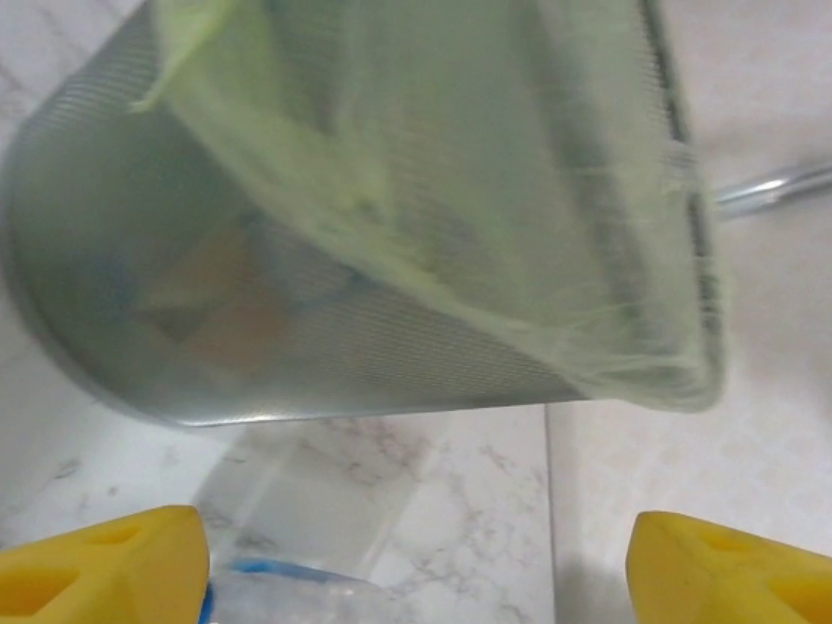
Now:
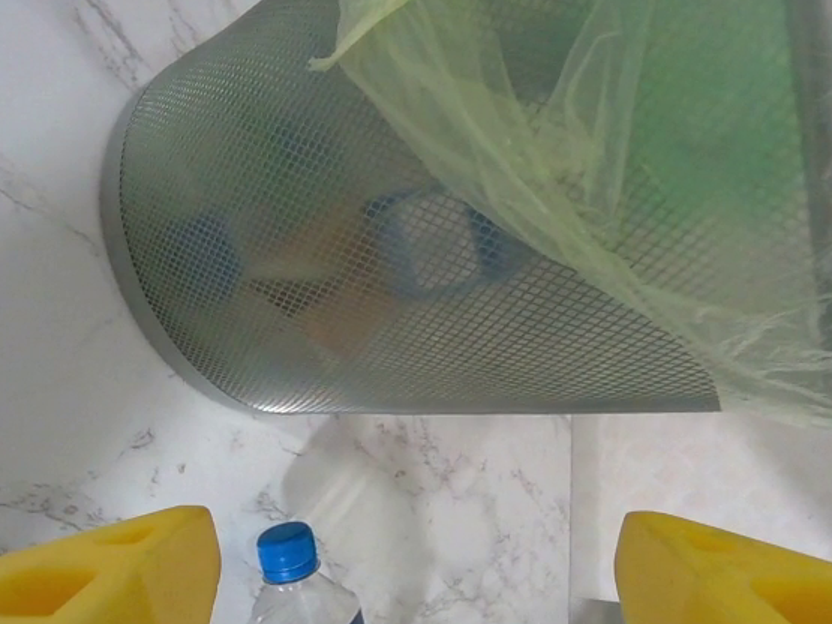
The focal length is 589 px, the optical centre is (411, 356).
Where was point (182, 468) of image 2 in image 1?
[113, 491]
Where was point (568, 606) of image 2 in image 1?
[553, 571]
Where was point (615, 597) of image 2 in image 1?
[598, 558]
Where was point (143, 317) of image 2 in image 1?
[53, 350]
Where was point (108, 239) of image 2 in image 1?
[7, 277]
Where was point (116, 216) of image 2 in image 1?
[11, 255]
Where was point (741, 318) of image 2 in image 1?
[546, 328]
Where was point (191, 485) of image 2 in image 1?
[124, 506]
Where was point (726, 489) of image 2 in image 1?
[698, 444]
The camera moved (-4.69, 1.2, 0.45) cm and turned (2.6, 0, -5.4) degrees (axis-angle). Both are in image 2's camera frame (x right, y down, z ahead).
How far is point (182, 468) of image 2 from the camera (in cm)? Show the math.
In image 1: (113, 491)
Lens distortion: small
With the camera's turn undone = (113, 491) rotated by (-2.6, 0, 5.4) degrees = (97, 490)
Disparity in x = 97 − 182 = -85 px
Pixels from centre = 97 − 411 = -314 px
Depth = (focal length × move right − pixels from centre × move ahead) ÷ disparity = (589 × (-4.69) − (-314) × 0.45) ÷ (-85) = (-2762.41 − (-141.3)) ÷ (-85) = -2621.11 ÷ (-85) = 30.8 cm
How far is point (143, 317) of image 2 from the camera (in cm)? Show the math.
In image 1: (53, 350)
Lens distortion: small
With the camera's turn undone = (53, 350) rotated by (-2.6, 0, 5.4) degrees = (54, 343)
Disparity in x = 54 − 143 = -89 px
Pixels from centre = 54 − 411 = -357 px
Depth = (focal length × move right − pixels from centre × move ahead) ÷ disparity = (589 × (-4.69) − (-357) × 0.45) ÷ (-89) = (-2762.41 − (-160.65)) ÷ (-89) = -2601.76 ÷ (-89) = 29.2 cm
